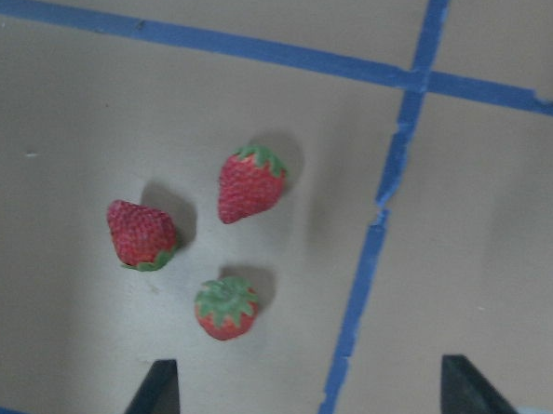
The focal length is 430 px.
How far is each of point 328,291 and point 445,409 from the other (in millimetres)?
93

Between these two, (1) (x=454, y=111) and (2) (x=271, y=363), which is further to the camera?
(2) (x=271, y=363)

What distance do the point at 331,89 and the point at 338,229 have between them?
2.73 inches

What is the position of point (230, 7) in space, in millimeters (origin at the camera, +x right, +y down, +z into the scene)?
(-22, -96, 208)

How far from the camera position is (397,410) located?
236 mm

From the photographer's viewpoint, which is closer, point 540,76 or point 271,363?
point 540,76

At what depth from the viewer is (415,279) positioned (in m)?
0.222

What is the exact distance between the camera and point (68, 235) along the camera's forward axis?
23.7cm

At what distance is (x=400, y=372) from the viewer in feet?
0.760

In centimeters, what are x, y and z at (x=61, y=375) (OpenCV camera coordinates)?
(-12.7, 10.0, 25.3)

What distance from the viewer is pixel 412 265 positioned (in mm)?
221

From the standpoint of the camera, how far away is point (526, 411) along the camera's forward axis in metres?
0.228

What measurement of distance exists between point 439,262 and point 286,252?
0.256 ft

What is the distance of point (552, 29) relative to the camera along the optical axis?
7.72 inches

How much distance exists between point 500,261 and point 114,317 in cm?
20.8

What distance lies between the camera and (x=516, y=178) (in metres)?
0.208

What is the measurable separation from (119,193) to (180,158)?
0.039 m

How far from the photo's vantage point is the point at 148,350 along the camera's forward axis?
0.245 meters

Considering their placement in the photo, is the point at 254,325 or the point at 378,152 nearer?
the point at 378,152

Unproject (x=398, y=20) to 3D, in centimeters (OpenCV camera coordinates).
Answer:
(5.7, -8.6, 20.2)

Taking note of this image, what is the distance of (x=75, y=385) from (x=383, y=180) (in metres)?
0.212
